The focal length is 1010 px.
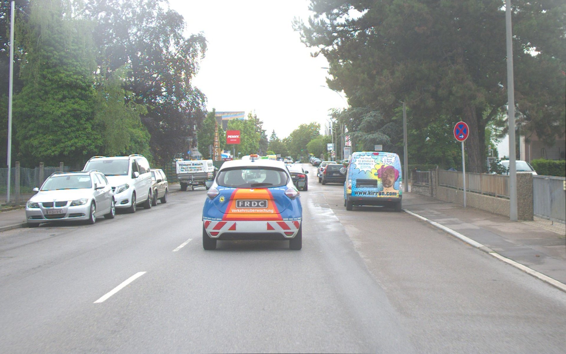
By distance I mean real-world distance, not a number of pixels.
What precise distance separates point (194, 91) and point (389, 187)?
1432 inches

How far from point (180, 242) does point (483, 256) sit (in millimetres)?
5699

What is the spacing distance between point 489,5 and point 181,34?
39.1 meters

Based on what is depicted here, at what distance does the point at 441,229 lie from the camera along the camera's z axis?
22618 mm

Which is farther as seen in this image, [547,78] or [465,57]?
[465,57]

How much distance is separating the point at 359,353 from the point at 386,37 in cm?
2831

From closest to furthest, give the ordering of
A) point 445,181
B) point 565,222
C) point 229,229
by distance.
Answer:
point 229,229 → point 565,222 → point 445,181

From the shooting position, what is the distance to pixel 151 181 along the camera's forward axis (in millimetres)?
34414

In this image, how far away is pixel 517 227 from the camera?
862 inches

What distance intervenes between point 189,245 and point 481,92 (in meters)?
17.7

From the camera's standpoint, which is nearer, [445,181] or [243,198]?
[243,198]

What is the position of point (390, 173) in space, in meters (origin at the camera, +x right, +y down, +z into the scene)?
(3.35, 0.01, 31.06)

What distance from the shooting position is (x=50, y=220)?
26.4 m

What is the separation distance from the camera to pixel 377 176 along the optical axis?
31028 millimetres

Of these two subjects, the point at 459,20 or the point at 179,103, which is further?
the point at 179,103

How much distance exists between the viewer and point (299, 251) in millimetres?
16701

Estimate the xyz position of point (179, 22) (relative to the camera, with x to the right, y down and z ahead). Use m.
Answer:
(-6.77, -9.91, 67.05)

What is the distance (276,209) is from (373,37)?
20.3m

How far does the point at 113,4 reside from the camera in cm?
6055

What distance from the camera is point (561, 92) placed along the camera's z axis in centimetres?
3516

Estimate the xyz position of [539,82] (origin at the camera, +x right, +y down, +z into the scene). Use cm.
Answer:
(899, -314, 3514)

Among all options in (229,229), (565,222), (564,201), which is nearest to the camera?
(229,229)

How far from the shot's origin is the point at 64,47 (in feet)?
140
